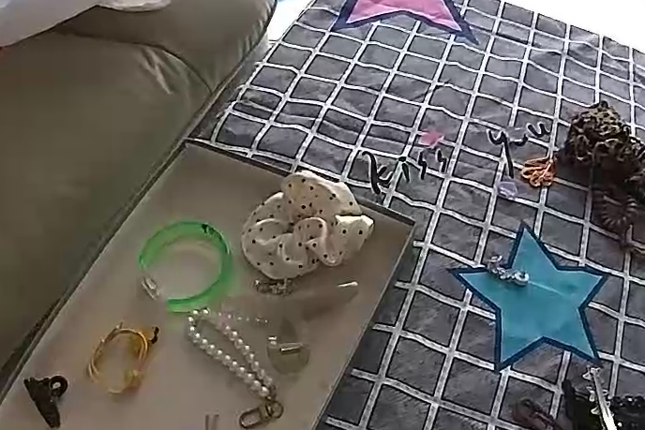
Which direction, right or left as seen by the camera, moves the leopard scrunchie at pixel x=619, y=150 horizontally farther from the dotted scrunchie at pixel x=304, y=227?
right
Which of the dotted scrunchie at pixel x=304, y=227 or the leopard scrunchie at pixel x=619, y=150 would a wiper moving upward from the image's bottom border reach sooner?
the dotted scrunchie
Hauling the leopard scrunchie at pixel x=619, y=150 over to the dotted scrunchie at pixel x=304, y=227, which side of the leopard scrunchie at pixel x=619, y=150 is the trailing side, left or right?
right
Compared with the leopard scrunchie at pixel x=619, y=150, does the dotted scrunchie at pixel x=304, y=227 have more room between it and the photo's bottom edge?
no
